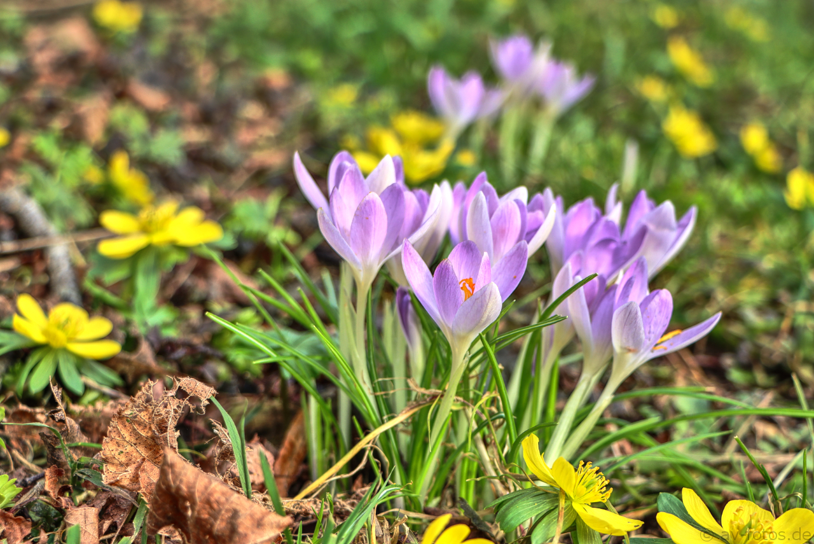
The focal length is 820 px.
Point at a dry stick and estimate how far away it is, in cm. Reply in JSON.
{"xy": [360, 447], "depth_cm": 24.7}
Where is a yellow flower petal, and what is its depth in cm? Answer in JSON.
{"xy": [605, 520], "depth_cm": 22.0}
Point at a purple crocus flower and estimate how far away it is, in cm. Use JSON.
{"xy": [364, 213], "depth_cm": 23.1}
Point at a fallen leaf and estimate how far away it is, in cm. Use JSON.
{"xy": [147, 435], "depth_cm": 25.5}
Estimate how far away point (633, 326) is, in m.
0.233
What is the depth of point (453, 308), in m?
0.224
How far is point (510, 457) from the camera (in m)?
0.254
